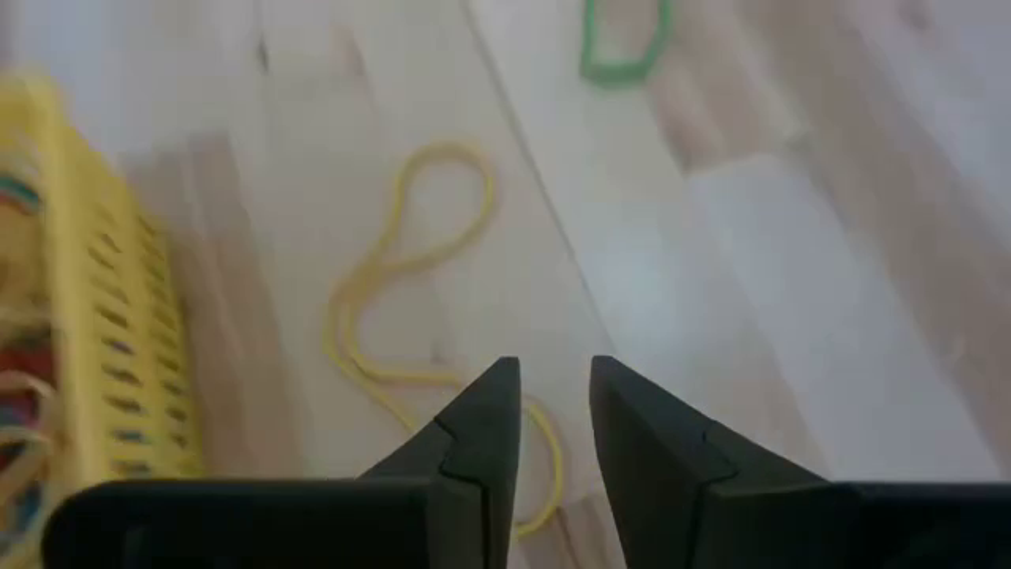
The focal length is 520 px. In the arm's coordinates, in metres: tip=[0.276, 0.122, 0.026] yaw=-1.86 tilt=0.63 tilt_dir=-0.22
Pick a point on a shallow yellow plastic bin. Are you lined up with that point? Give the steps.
Shallow yellow plastic bin: at (117, 324)
Spot straight below the gripper: (550, 389)
Gap right in the image ~ -0.098 m
Gap up in the image ~ 0.010 m
Image right, in the arm's axes = (cos(yaw), sin(yaw)) = (cos(-1.86), sin(-1.86)) = (-0.285, -0.958)
Image up, in the arm's axes = (-sin(yaw), cos(yaw)) = (0.958, -0.285)
Move = gap right * image right + gap up * image up = -0.098 * (-0.285, -0.958) + 0.010 * (0.958, -0.285) = (0.038, 0.091) m
Target = tip + move = (0.276, 0.122) + (0.038, 0.091) = (0.314, 0.213) m
Distance to move = sqrt(0.038**2 + 0.091**2) = 0.099 m
Lined up (within 0.02 m)? 0.099 >= 0.02, so no
